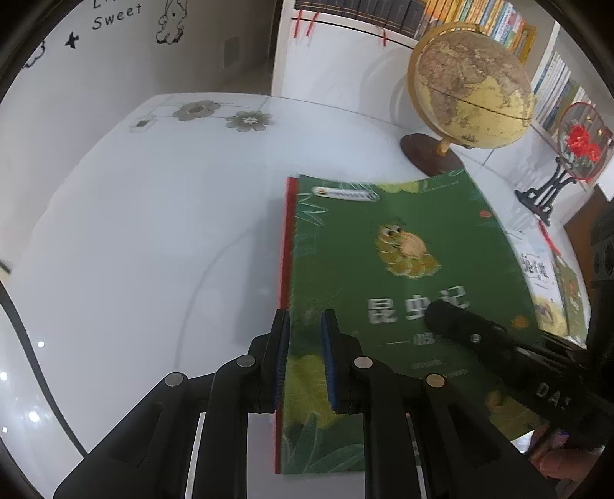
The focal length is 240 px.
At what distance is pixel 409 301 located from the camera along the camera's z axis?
140mm

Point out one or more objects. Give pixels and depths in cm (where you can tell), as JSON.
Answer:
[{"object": "red book", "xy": [285, 246]}, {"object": "green book", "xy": [384, 276], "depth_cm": 15.1}]

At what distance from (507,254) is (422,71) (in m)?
0.269

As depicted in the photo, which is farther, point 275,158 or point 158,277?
point 275,158

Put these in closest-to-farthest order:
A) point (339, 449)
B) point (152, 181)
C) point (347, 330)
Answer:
1. point (339, 449)
2. point (347, 330)
3. point (152, 181)

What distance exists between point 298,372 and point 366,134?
37.2 centimetres

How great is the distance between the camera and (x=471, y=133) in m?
0.224

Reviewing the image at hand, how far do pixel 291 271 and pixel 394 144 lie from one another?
0.328 m

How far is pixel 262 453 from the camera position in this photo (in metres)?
0.119

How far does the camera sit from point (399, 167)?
1.029 feet

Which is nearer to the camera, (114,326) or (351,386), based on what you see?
(351,386)

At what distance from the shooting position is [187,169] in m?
0.246

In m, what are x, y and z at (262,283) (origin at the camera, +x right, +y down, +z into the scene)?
(-0.034, 0.022, 0.188)

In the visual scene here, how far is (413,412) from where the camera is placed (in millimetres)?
62

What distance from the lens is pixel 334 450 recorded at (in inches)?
3.64

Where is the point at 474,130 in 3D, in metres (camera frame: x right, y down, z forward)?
(0.219, -0.162, 0.215)

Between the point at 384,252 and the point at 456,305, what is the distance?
0.063m

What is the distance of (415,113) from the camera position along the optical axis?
0.365 m
